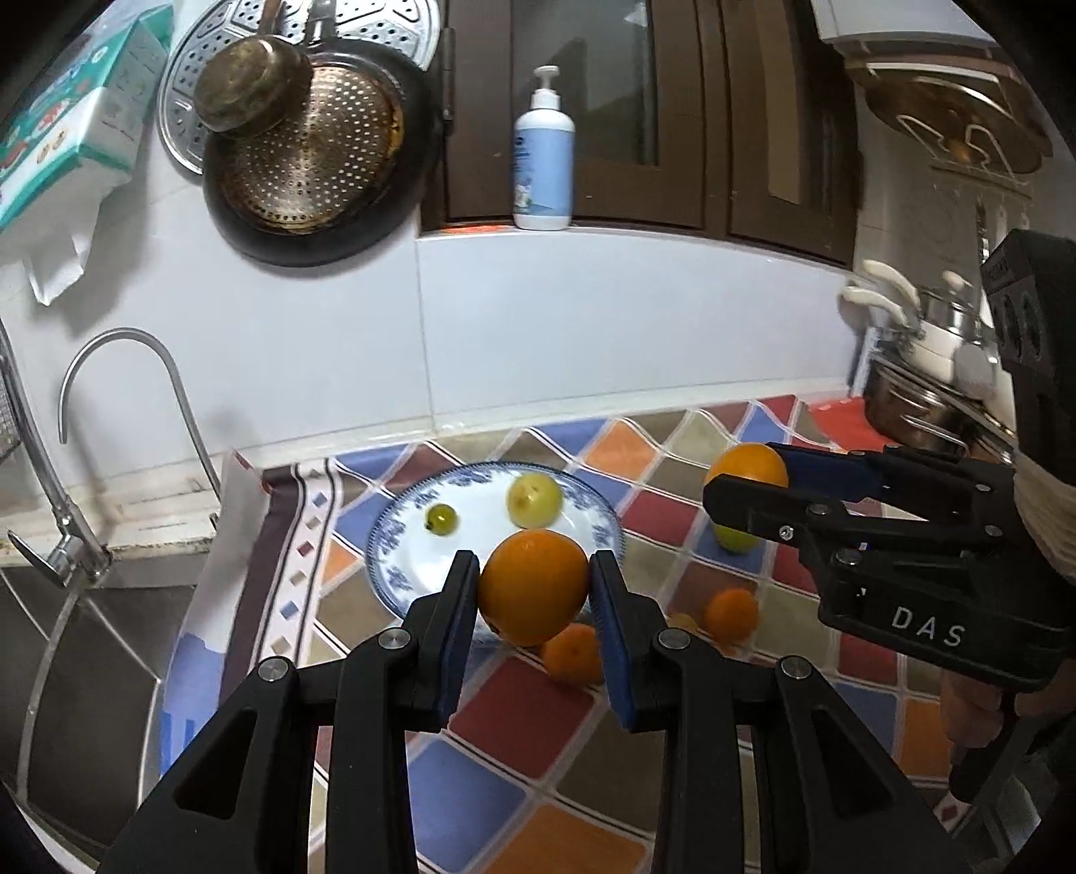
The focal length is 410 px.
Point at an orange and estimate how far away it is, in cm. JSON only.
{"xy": [536, 577], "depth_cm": 11.0}
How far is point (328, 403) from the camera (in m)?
0.387
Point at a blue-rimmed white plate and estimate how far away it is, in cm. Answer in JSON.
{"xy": [409, 559], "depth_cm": 32.4}
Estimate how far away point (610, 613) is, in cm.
9.3
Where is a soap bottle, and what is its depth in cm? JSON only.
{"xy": [543, 132], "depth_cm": 30.6}
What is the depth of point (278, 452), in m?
0.390
